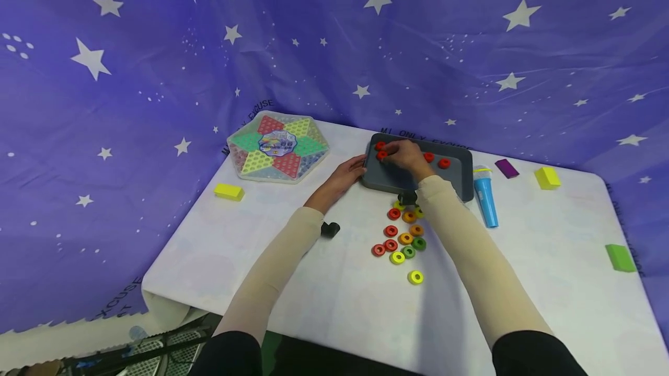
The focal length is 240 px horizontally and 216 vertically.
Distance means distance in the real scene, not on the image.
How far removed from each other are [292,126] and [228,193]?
28.4 centimetres

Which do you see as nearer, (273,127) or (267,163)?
(267,163)

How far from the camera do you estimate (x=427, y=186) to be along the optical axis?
18.41 inches

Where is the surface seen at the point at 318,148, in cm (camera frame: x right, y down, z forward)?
(-4.2, -12.4, 66.3)

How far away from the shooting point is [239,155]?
64.0 centimetres

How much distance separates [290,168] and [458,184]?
43.9 centimetres

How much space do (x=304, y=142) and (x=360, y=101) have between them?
0.652 ft

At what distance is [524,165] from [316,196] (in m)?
0.576

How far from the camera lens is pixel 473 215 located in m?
0.403

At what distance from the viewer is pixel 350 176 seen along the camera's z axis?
0.545 meters

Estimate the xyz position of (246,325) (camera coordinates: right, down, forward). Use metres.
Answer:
(-0.120, 0.211, 0.330)

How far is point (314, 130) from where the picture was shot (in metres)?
0.693

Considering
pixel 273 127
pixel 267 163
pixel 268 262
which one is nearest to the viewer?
pixel 268 262

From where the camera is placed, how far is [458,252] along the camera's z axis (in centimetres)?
37.0

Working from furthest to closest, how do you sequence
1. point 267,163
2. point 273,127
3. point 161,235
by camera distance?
point 273,127 → point 267,163 → point 161,235

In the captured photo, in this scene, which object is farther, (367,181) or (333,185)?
(367,181)

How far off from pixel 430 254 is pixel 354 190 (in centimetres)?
23.6

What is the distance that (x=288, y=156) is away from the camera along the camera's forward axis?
0.643 m

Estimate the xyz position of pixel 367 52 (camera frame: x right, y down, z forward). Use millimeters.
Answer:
(75, -332, 527)

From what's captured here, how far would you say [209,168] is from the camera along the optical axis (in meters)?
0.609

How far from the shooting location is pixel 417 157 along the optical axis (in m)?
0.517

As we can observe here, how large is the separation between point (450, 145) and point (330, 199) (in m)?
0.423
